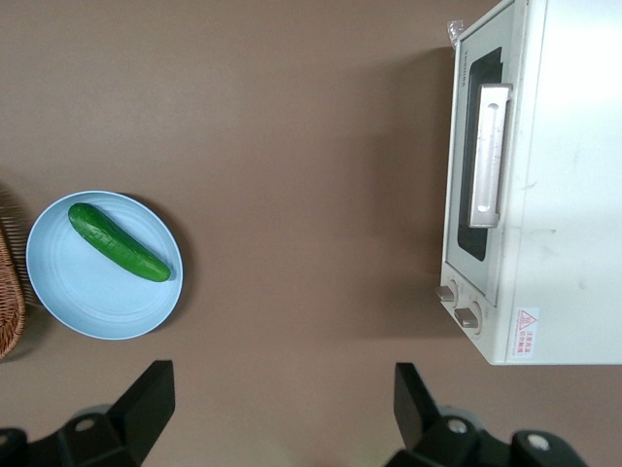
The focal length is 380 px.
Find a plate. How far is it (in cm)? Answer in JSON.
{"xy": [98, 299], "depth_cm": 56.5}
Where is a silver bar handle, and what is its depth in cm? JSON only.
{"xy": [493, 94], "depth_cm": 33.7}
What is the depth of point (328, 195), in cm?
54.4
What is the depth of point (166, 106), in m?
0.514
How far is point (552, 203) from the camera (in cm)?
34.1
